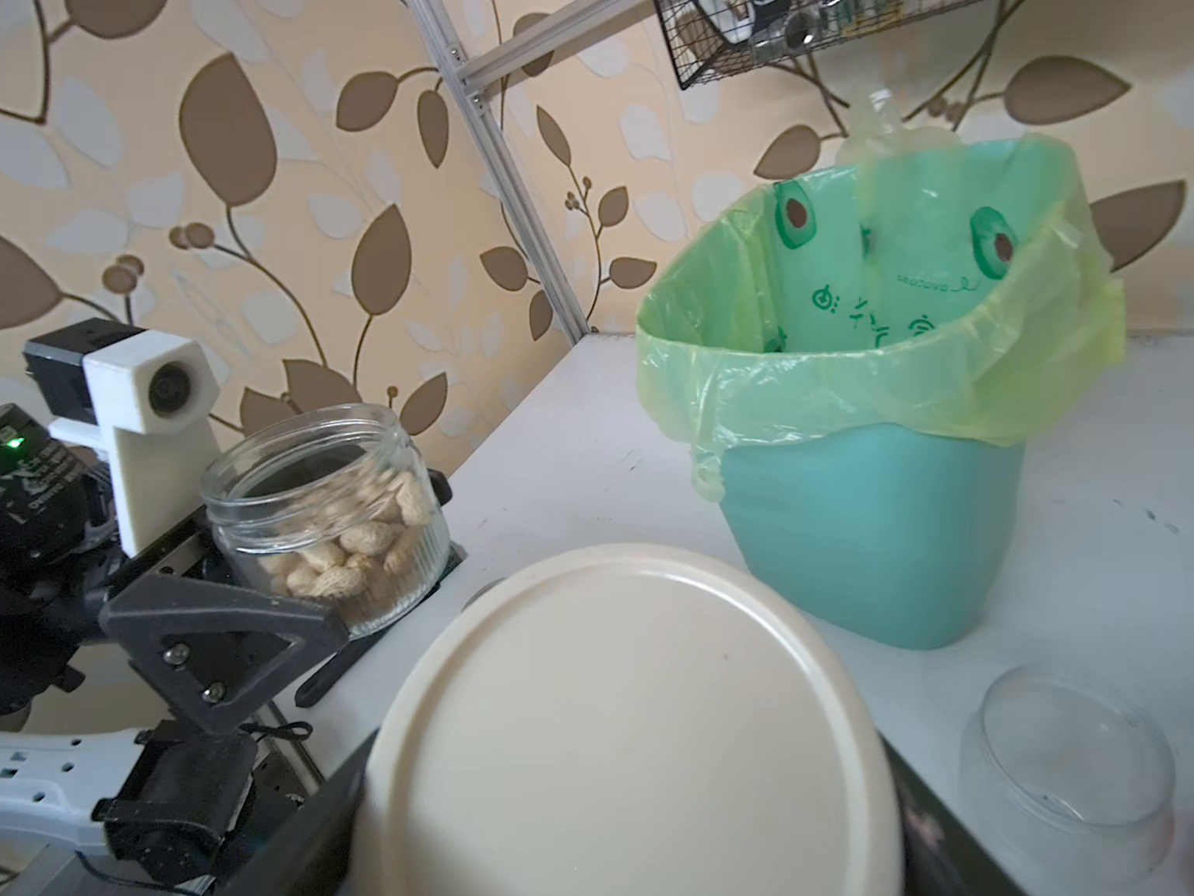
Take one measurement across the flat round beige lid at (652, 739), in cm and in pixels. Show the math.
Real size ~ 8.1 cm
Edges: (378, 739), (878, 739)
Size in the image = 878 - 378 = 500 px
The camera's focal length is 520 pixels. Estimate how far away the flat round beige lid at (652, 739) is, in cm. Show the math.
Distance = focal length * real size / size in the image = 520 * 8.1 / 500 = 8.4 cm
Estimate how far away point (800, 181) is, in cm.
39.4
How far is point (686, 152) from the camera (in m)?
0.690
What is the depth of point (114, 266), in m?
0.567
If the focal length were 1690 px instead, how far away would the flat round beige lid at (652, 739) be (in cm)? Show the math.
Distance = focal length * real size / size in the image = 1690 * 8.1 / 500 = 27.4 cm
